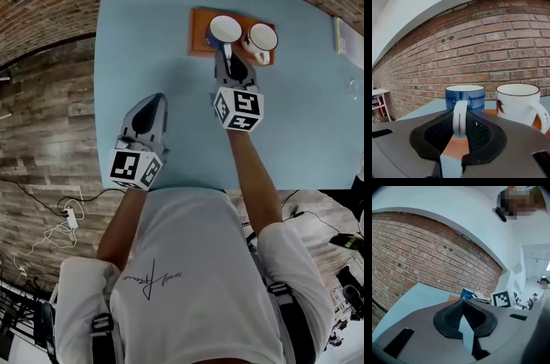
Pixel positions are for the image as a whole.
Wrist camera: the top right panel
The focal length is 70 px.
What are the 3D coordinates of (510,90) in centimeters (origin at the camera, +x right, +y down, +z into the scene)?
(9.7, 0.6, 13.3)

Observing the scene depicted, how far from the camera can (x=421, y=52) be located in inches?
21.29

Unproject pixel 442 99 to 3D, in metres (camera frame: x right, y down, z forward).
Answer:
(-0.135, 0.080, 0.555)

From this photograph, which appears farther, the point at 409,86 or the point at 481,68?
the point at 409,86

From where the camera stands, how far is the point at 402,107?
910 millimetres

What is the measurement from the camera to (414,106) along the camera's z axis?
0.751 m

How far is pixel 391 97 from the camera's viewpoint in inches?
41.68

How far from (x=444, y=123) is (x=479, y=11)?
58.7 cm

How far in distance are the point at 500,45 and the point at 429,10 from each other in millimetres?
535

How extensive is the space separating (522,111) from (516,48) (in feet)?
1.310

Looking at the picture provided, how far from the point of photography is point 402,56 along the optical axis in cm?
66.3

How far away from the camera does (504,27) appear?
0.293 m

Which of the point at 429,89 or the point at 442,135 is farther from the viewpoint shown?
the point at 429,89

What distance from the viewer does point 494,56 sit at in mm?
362

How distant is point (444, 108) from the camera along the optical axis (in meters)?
0.413

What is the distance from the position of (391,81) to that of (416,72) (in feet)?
2.476

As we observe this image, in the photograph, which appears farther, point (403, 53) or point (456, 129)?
point (403, 53)
